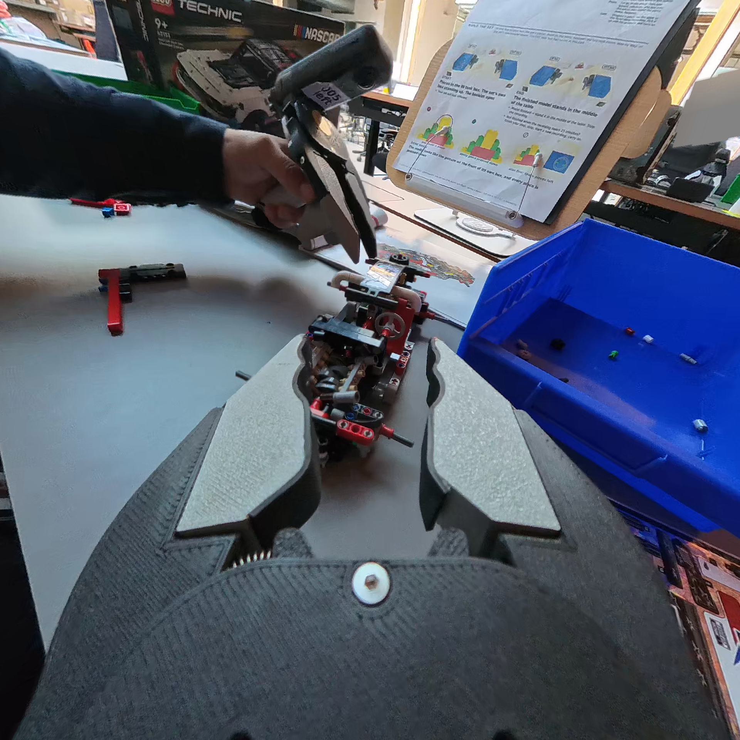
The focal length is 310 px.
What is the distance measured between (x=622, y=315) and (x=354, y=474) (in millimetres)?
406

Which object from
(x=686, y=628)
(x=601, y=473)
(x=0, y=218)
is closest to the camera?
(x=686, y=628)

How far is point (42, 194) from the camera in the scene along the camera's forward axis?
30.0 cm

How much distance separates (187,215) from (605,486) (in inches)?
22.71

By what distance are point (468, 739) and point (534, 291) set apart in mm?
370

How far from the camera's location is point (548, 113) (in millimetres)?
442

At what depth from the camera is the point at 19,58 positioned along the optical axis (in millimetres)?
260

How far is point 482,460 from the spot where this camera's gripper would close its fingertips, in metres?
0.089

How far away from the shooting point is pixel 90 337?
0.806ft

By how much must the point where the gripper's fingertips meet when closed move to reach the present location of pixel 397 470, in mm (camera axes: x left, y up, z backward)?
(-18, -80, -50)

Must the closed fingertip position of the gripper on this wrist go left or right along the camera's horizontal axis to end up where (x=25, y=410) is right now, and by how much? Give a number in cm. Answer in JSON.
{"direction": "left", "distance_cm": 21.3}

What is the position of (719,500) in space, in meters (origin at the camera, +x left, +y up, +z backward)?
(-0.195, -0.073, -0.174)

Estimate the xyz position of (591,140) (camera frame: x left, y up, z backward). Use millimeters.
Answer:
(-300, 311, -420)

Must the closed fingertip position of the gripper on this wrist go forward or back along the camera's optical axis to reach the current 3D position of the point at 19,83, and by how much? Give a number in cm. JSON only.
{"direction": "forward", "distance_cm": 10.0}

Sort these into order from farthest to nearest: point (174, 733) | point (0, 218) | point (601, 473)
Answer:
point (0, 218), point (601, 473), point (174, 733)

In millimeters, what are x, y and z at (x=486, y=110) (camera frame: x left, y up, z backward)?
(-180, 402, -481)

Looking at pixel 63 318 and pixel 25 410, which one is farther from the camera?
pixel 63 318

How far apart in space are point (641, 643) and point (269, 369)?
107 mm

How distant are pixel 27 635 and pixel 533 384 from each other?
28.8 centimetres

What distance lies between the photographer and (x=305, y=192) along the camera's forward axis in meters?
0.305

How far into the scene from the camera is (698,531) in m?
0.204

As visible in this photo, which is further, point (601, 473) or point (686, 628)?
point (601, 473)

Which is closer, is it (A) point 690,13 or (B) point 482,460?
(B) point 482,460

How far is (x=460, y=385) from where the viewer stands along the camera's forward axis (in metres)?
0.102

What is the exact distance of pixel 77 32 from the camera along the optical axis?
486.1 cm

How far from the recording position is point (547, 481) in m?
0.071

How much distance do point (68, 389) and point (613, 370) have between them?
18.55 inches
